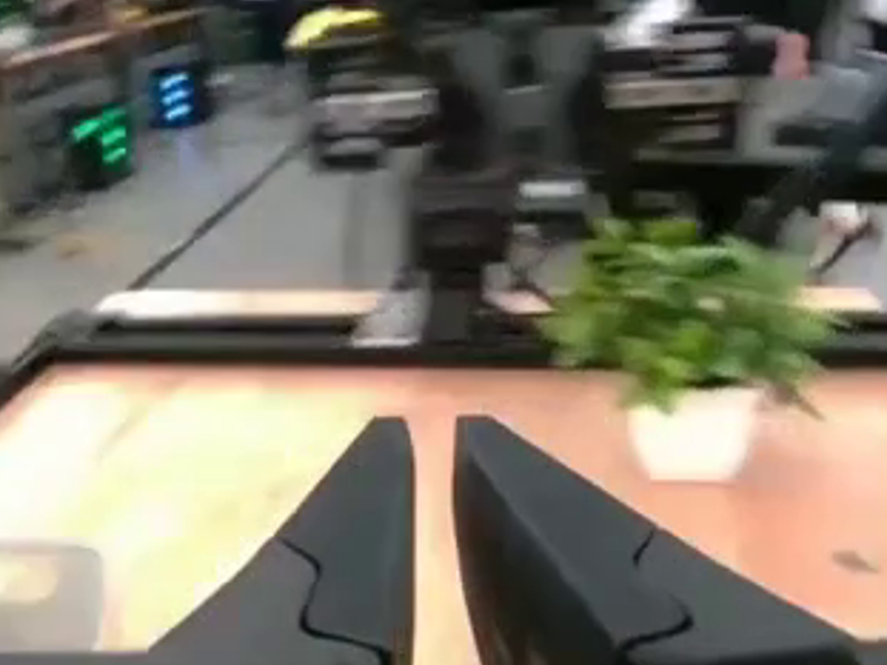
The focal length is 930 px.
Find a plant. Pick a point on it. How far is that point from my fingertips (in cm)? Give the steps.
Where the fingertips would meet: pixel (423, 445), depth ≈ 11.0 cm
Plant: pixel (683, 312), depth ≈ 52.3 cm
Ahead = object depth - fingertip depth = 52.3 - 11.0 = 41.3 cm
Right of the fingertips ≈ 18.6 cm
Down from the fingertips ≈ -0.3 cm
Distance = √(ahead² + right² + down²) = √(41.3² + 18.6² + (-0.3)²) = 45.3 cm
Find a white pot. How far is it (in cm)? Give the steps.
Pixel: (688, 440)
Opposite edges: (631, 435), (751, 435)
Apparent size = 751 - 631 = 120 px
Physical size ≈ 6.9 cm
Depth = focal length × physical size / apparent size = 930 × 6.9 / 120 = 53.5 cm
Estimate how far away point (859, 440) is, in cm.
60.3
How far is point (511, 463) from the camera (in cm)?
8.9
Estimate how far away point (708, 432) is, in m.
0.548
